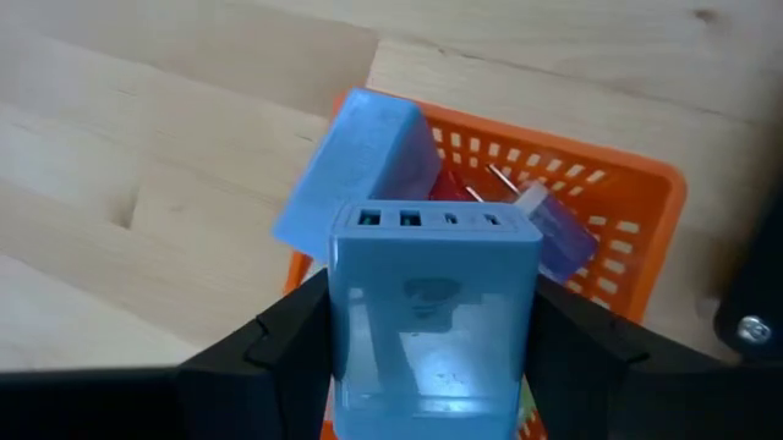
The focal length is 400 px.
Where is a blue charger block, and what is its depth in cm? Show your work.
Position in the image: (433, 260)
Edge pixels: (332, 320), (527, 320)
Apparent size = 527 - 332 = 195 px
Real size ≈ 4.1 cm
Distance from the camera = focal length · real size / apparent size = 400 · 4.1 / 195 = 8.4 cm
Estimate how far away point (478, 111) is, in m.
0.179
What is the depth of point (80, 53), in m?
0.233
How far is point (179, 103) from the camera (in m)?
0.217
